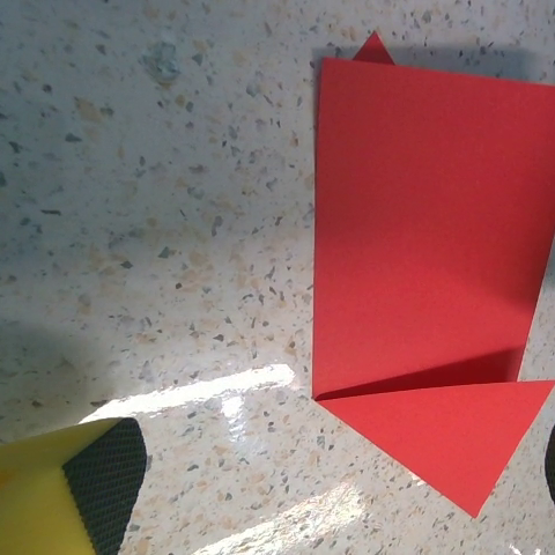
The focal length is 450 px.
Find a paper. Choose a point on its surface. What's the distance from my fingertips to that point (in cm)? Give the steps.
Where the fingertips would meet: at (343, 442), depth: about 9.3 cm
Paper: at (444, 167), depth: about 14.5 cm
Ahead = object depth - fingertip depth = 14.5 - 9.3 = 5.2 cm
Right of the fingertips: about 3.3 cm
Down from the fingertips: about -7.0 cm
Distance = sqrt(ahead^2 + right^2 + down^2) = sqrt(5.2^2 + 3.3^2 + (-7.0)^2) = 9.3 cm
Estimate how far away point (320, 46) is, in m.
0.116
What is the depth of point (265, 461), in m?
0.136
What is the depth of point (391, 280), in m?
0.147
